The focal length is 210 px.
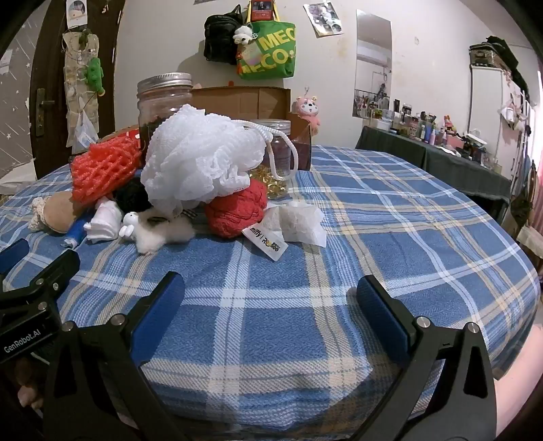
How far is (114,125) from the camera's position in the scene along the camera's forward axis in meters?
1.186

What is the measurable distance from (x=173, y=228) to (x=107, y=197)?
0.279 feet

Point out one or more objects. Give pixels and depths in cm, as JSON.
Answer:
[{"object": "little white bunny toy", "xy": [130, 225], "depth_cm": 13.4}, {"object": "blue plaid bedcover", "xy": [339, 210], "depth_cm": 19.3}, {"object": "printed tag", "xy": [264, 244], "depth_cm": 13.3}, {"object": "crumpled tissue", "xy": [302, 220], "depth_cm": 14.7}, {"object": "white bath pouf", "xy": [200, 159], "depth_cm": 10.9}, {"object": "red knitted ball", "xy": [237, 210], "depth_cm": 14.5}]

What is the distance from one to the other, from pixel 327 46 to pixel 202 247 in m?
1.491

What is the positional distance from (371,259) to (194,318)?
4.67 inches

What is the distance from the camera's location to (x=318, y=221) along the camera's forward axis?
14.8cm

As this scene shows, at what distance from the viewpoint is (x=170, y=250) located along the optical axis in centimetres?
13.4

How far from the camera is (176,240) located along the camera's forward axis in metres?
0.140

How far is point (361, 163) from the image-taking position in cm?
37.8

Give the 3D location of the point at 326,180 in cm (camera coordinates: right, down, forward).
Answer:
(7.6, -4.8, 26.8)

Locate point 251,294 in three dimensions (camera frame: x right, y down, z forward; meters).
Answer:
(-0.010, 0.042, 0.107)

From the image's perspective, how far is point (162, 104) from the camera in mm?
148

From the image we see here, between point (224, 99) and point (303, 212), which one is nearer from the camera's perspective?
point (303, 212)

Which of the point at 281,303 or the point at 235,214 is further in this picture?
the point at 235,214

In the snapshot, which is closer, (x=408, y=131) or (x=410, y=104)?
(x=408, y=131)

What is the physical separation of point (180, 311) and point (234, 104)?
50.6 cm

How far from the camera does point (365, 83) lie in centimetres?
112.4

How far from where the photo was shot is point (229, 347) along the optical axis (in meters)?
0.076
